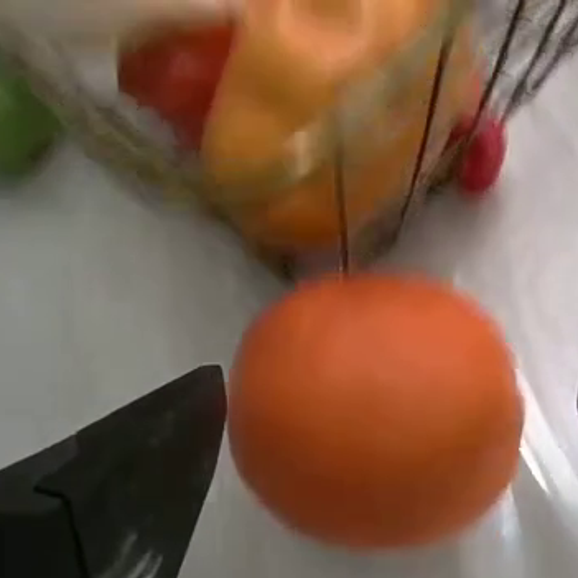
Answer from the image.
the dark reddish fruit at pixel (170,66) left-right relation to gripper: left
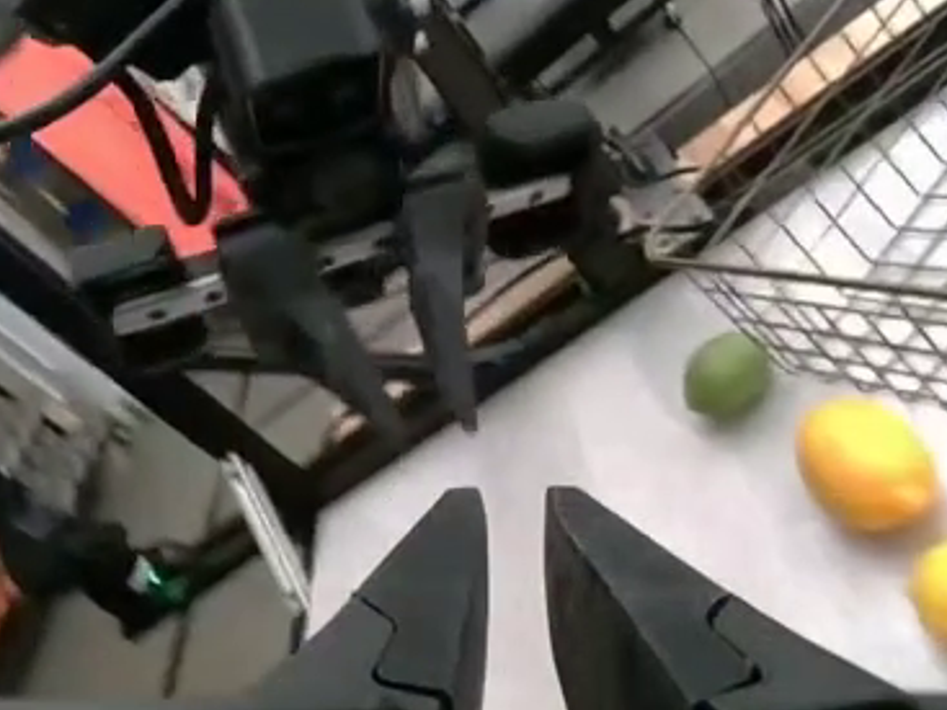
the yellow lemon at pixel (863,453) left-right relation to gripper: right
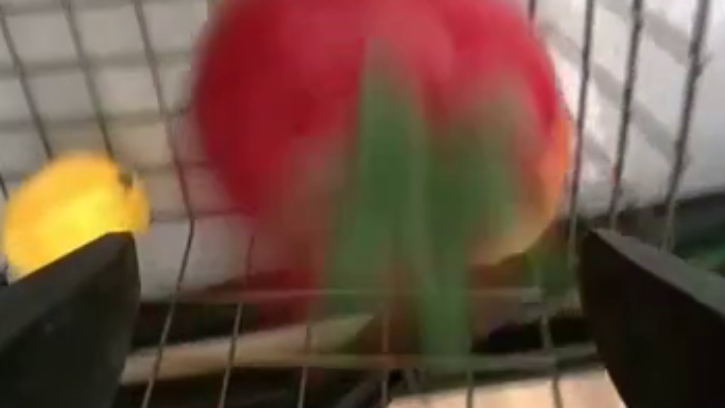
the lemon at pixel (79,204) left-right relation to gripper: left
